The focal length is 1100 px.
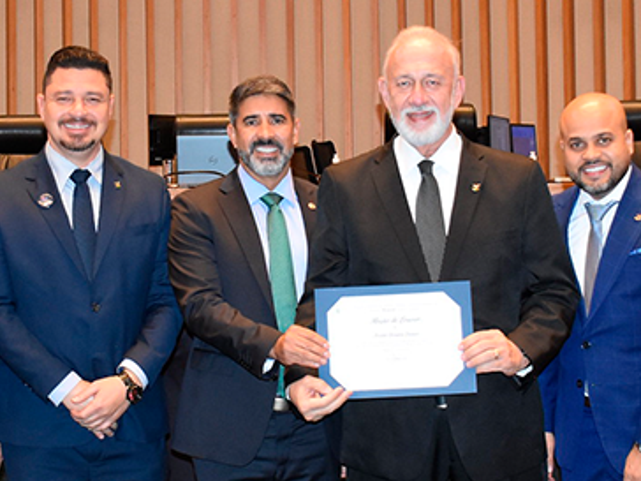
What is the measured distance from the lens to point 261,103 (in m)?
2.73

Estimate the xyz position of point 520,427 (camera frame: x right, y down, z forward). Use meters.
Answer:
(0.43, 0.40, 2.37)

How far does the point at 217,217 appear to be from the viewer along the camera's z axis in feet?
8.82

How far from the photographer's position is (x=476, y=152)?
250 cm

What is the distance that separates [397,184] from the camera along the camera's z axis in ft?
8.07

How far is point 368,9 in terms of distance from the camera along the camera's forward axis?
24.9 feet

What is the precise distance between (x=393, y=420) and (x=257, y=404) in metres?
0.36

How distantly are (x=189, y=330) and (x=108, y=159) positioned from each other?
1.66 feet

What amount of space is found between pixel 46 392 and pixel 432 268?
0.92 m

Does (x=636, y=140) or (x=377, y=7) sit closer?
(x=636, y=140)

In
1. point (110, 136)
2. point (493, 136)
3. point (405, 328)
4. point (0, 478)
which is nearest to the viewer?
point (405, 328)

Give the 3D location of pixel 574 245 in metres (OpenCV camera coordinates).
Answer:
(0.64, 0.01, 2.77)

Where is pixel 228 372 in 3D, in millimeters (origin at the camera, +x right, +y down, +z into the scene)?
(-219, 313, 2595)

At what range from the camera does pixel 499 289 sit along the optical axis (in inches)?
94.1

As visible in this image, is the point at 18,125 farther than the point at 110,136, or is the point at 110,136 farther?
the point at 110,136

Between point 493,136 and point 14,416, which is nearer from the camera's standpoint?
point 14,416

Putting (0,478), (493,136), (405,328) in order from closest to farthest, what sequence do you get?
(405,328)
(0,478)
(493,136)

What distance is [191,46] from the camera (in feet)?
25.1

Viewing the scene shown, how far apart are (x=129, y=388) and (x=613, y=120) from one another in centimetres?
132

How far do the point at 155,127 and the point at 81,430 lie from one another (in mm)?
2392

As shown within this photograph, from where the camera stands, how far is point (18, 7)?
758 cm

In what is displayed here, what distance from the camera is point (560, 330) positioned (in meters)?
2.36

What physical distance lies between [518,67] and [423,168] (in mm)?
5291
